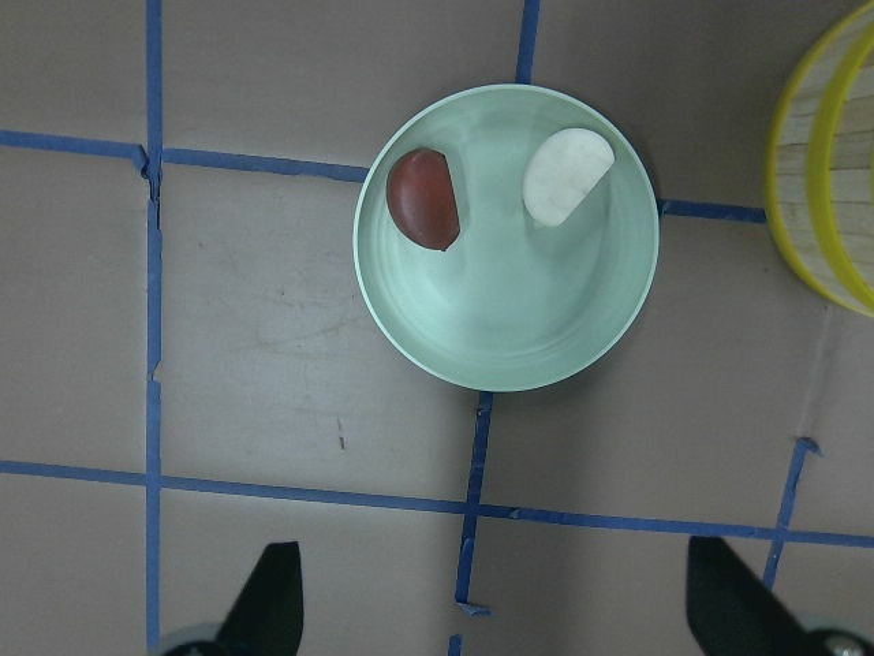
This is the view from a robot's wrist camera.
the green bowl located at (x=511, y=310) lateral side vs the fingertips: Right
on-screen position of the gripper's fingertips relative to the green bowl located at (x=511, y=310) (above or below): Below
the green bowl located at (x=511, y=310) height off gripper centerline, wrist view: 1.5in up
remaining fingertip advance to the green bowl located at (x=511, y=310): 11.5in
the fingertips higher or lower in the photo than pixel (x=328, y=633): Higher
